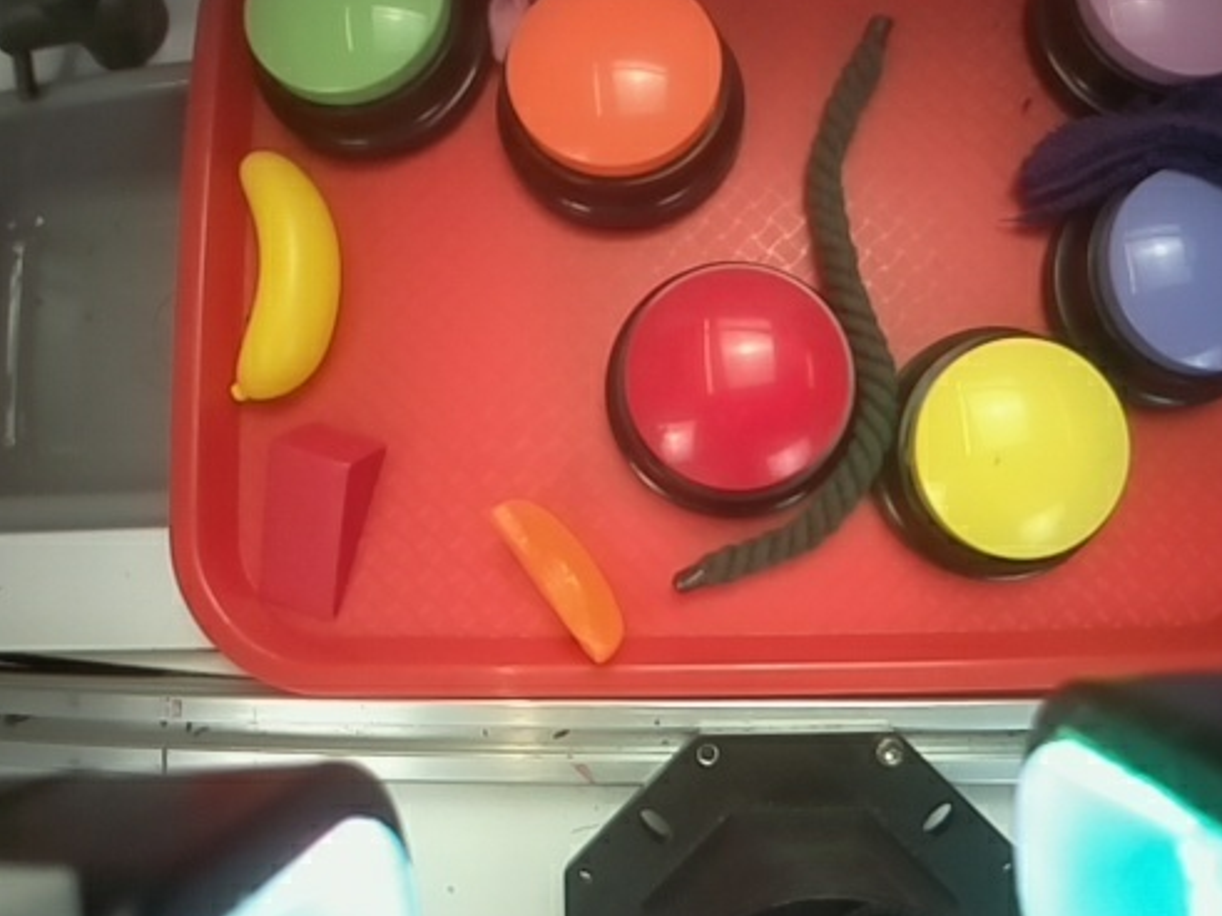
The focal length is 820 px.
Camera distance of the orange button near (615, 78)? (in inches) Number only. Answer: 10.2
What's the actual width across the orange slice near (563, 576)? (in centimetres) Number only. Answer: 2.0
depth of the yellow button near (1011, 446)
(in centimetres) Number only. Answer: 26.0
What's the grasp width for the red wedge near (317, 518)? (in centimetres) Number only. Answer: 3.4
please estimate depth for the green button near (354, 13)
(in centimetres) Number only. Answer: 26.0
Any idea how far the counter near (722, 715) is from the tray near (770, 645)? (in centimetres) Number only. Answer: 2.9
